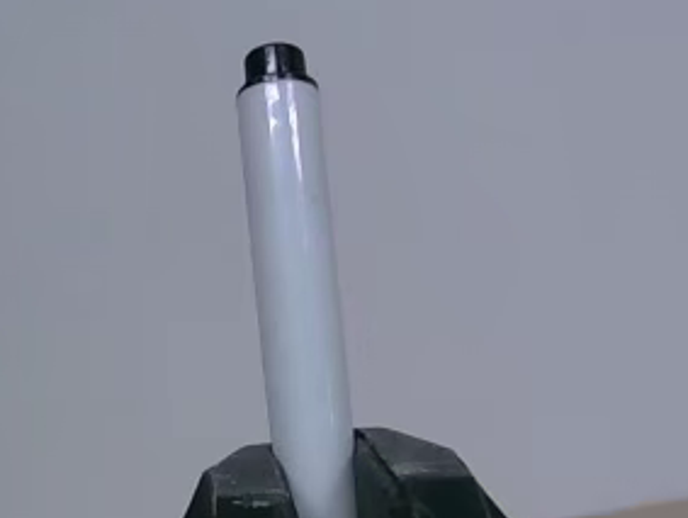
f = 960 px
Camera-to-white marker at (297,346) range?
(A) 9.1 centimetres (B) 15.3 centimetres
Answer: A
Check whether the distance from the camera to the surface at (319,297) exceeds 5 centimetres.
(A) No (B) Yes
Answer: B
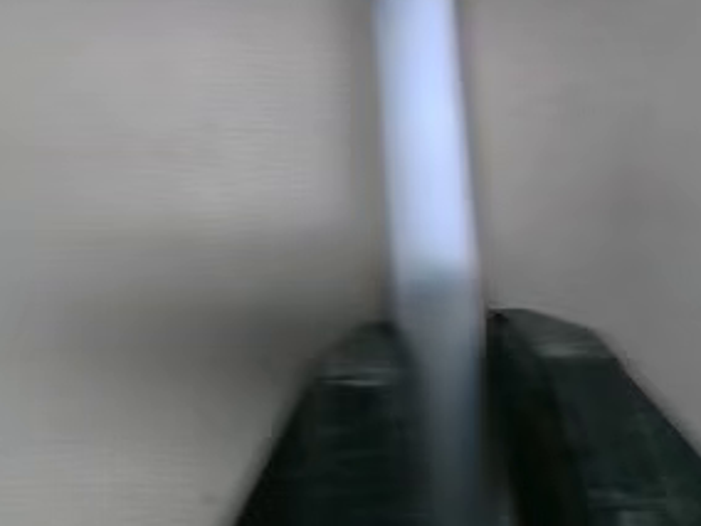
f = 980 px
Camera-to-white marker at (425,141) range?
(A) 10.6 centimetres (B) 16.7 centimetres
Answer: A
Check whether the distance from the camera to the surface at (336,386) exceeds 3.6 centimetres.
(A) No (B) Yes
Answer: B
